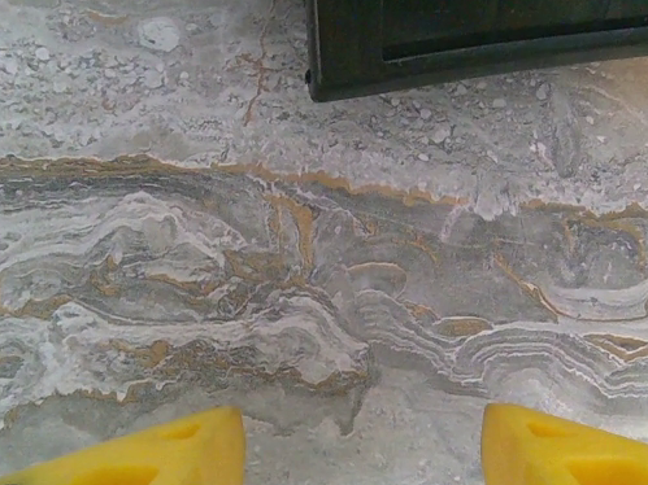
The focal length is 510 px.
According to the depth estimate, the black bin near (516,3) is 11 centimeters from the camera.
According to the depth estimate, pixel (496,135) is 15 centimeters from the camera.
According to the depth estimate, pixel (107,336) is 13 centimeters from the camera.
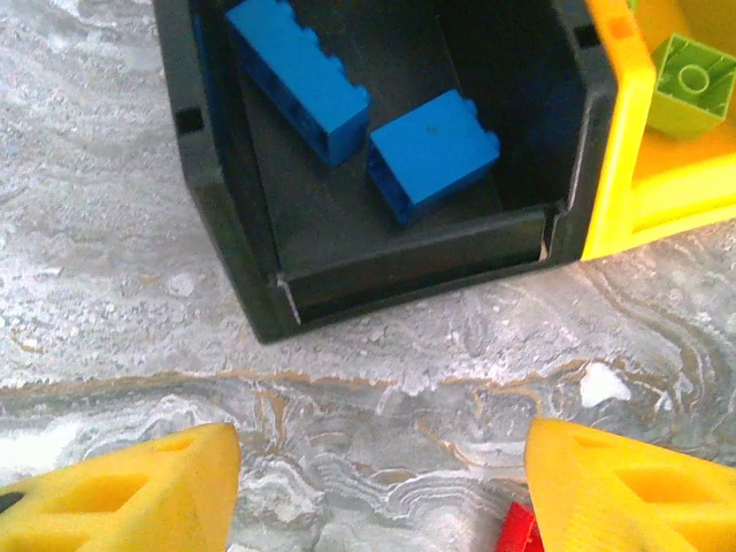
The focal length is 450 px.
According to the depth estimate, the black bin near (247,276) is 13 centimeters from the camera.
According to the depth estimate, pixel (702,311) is 20 centimeters from the camera.
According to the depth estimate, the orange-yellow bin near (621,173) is 14 centimeters from the camera.
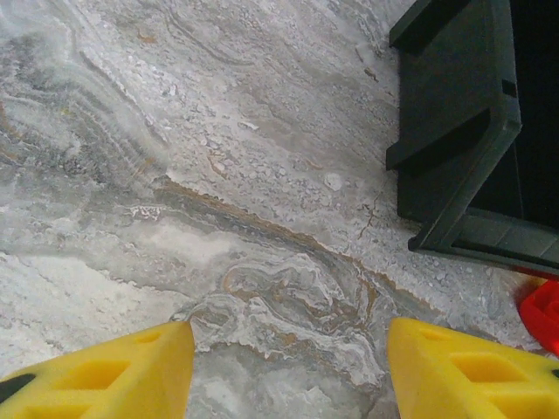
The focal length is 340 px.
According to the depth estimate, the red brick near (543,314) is 20 centimeters from the camera.
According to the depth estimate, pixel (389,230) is 19 centimeters from the camera.
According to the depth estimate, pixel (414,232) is 20 centimeters from the camera.
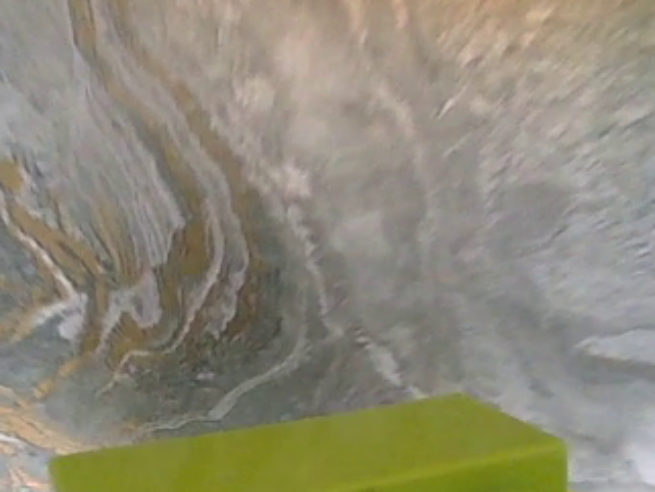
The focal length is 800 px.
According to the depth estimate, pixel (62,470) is 8 centimeters from the camera.
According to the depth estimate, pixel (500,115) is 13 centimeters from the camera.
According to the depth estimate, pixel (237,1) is 13 centimeters from the camera.
